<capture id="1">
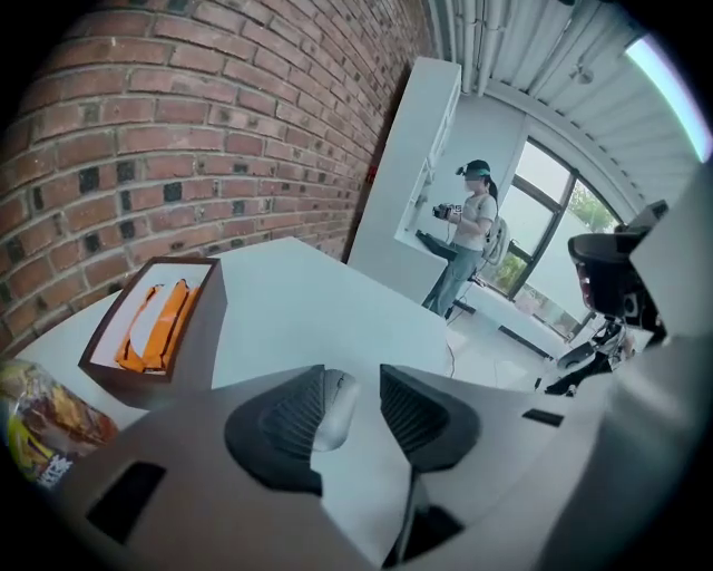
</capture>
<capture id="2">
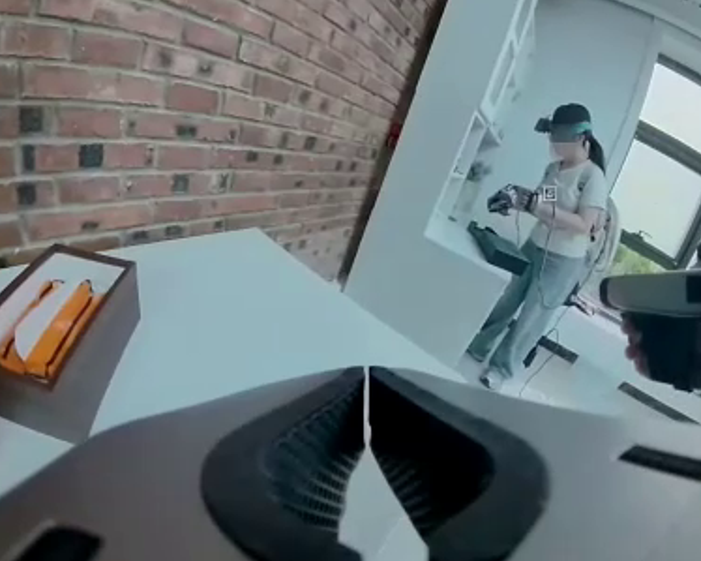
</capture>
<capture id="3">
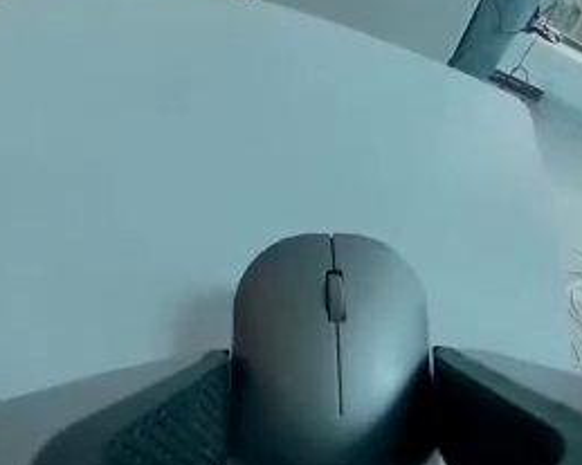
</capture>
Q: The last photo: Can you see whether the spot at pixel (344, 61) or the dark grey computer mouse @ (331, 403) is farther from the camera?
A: The spot at pixel (344, 61).
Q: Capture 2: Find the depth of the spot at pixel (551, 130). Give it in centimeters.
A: 98.9 cm.
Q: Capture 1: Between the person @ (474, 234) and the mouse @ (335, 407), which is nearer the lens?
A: The mouse.
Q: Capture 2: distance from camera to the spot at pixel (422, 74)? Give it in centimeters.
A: 83.4 cm.
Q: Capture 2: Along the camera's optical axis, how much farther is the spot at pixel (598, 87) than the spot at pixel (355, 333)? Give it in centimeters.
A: 74.2 cm.
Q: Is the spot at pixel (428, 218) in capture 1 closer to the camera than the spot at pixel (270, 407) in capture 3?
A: No.
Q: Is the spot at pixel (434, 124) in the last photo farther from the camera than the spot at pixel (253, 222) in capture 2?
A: No.
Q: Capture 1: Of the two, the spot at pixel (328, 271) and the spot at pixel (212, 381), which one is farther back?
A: The spot at pixel (328, 271).
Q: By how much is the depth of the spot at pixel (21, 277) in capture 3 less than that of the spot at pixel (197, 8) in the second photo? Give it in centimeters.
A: 17.8 cm.
